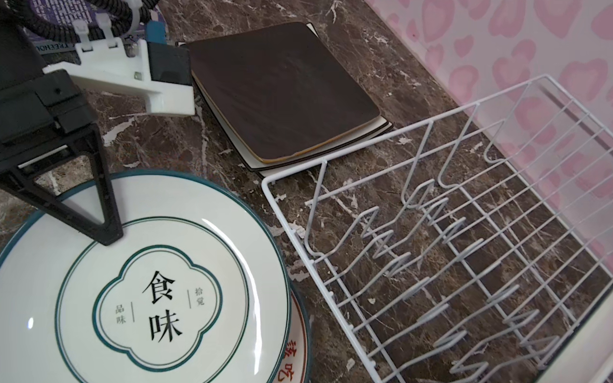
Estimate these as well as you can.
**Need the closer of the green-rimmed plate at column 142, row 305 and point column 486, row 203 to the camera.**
the green-rimmed plate at column 142, row 305

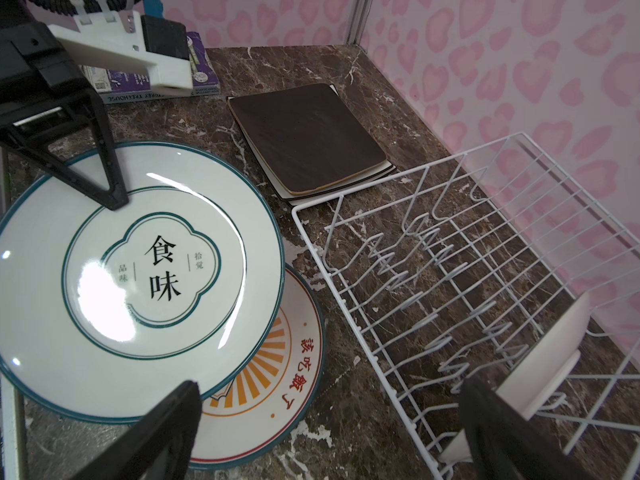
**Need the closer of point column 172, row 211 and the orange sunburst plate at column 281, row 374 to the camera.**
point column 172, row 211

